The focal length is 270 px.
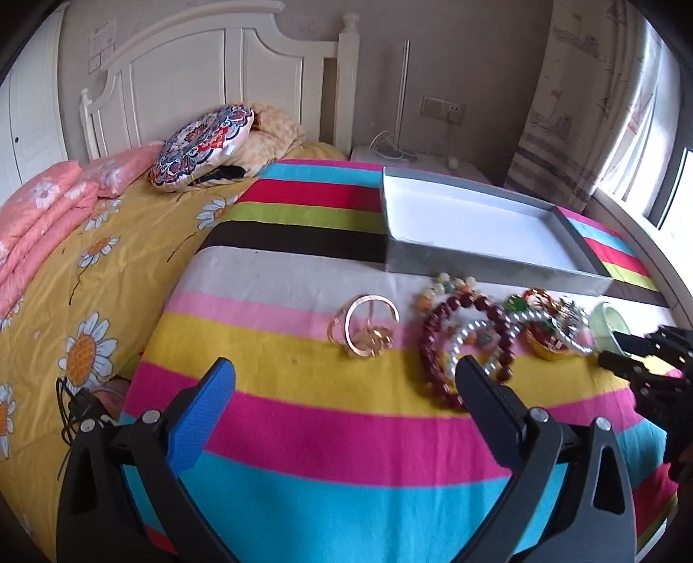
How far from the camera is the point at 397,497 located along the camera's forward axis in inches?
4.14

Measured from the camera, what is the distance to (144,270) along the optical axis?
413 millimetres

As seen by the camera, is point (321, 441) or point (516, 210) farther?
point (516, 210)

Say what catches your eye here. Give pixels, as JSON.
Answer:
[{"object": "gold rings", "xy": [366, 325]}]

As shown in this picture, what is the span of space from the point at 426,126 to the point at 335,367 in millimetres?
1054

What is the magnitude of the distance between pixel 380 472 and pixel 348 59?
106.4 cm

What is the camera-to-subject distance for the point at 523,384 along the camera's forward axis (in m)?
0.151

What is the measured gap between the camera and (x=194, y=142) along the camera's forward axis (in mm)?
591

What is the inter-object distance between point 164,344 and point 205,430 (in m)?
0.116

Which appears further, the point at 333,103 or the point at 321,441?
the point at 333,103

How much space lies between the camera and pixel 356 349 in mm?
165

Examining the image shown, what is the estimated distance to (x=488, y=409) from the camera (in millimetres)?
76

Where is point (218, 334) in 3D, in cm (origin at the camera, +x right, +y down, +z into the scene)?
(-8.8, 3.4, 17.0)

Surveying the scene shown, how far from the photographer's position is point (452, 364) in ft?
0.513

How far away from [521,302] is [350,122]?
3.079 feet

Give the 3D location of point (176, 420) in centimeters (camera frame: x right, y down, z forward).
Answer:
(-5.2, 4.1, 6.3)

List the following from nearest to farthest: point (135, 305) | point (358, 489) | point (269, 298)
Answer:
point (358, 489) < point (269, 298) < point (135, 305)

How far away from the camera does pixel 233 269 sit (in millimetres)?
217
